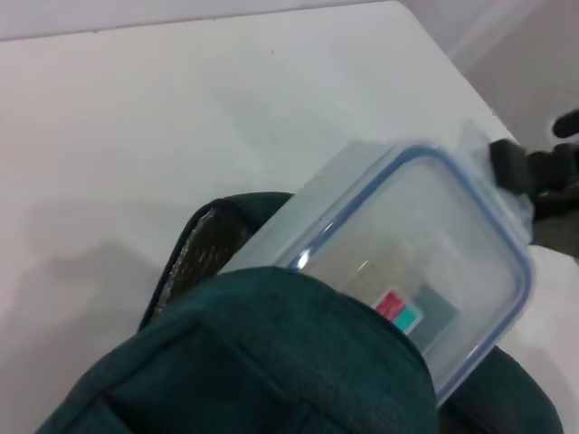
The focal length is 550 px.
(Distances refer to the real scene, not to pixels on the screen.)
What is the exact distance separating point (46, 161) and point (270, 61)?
10.48 inches

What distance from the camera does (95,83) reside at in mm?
425

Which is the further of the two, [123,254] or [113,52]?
[113,52]

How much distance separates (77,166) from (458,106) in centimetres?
52.3

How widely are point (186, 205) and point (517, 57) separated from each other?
1283mm

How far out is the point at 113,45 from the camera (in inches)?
17.90

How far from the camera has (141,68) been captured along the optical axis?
45.9 centimetres

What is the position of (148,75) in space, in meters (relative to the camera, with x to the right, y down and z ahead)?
(-0.112, -0.120, 0.460)

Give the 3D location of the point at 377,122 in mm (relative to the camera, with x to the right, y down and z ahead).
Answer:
(104, -108, 612)

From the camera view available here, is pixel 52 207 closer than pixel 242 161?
Yes

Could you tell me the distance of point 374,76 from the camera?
656 mm

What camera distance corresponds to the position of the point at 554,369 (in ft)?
1.80

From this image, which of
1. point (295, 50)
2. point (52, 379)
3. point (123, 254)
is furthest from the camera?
point (295, 50)

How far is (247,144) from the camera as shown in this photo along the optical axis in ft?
1.59

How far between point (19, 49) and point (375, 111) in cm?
36.7

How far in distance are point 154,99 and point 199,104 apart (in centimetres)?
4.1

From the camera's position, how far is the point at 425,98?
69.7 centimetres

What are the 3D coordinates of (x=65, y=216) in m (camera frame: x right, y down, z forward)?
(-0.141, -0.002, 0.360)

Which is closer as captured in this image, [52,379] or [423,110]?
[52,379]

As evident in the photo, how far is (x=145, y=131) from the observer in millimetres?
429

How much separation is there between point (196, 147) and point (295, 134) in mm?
115

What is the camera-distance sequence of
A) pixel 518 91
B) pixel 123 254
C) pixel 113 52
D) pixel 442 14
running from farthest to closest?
pixel 518 91, pixel 442 14, pixel 113 52, pixel 123 254

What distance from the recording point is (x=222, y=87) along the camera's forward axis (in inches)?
19.78
